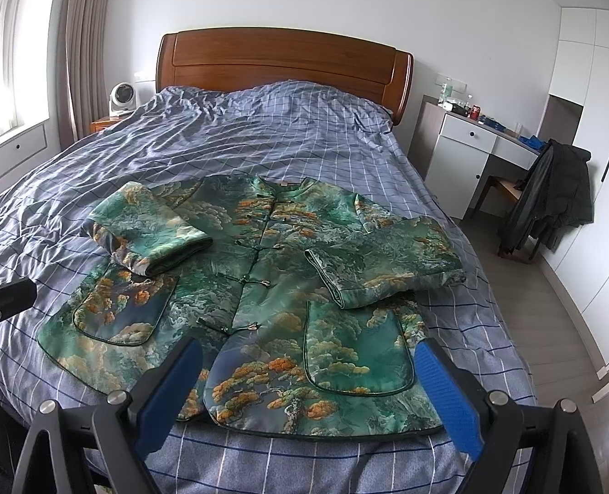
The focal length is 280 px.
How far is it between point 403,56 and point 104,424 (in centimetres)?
212.3

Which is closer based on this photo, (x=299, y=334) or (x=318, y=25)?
(x=299, y=334)

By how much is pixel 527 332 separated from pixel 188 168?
1.672 meters

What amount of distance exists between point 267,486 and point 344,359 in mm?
176

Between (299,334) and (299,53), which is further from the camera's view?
(299,53)

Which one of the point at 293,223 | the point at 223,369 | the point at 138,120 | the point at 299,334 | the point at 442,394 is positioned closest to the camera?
the point at 442,394

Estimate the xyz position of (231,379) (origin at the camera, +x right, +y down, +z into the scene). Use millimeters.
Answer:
(-77, 139, 263)

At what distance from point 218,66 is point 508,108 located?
89.84 inches

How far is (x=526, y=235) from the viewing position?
4.510 feet

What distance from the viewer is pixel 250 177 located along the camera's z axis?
2.276 ft

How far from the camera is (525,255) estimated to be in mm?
1601

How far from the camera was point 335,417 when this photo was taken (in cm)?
24.7

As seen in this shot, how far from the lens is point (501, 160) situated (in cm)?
166.7

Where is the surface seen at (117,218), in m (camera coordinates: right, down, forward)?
(-0.353, -0.057, 0.442)

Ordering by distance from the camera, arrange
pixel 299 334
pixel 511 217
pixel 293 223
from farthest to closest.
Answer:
1. pixel 511 217
2. pixel 293 223
3. pixel 299 334

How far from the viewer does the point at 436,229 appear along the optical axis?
497 mm

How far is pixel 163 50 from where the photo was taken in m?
1.518

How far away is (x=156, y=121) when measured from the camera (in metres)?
1.209

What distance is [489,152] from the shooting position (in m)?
1.467

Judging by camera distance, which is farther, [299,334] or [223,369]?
[299,334]

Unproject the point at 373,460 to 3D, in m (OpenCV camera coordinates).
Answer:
(0.076, 0.236, 0.236)

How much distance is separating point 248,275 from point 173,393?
0.338 metres

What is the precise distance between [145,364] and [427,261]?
0.442 metres
